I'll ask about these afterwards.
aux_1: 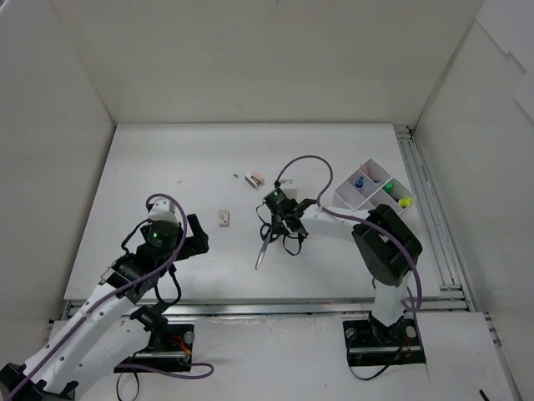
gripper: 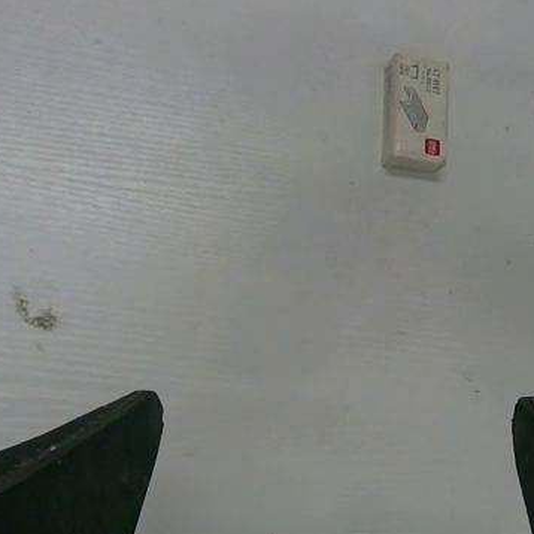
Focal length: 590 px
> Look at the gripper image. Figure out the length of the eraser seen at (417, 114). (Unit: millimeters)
About 57 millimeters.
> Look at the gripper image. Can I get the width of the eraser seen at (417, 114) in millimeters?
About 32 millimeters.
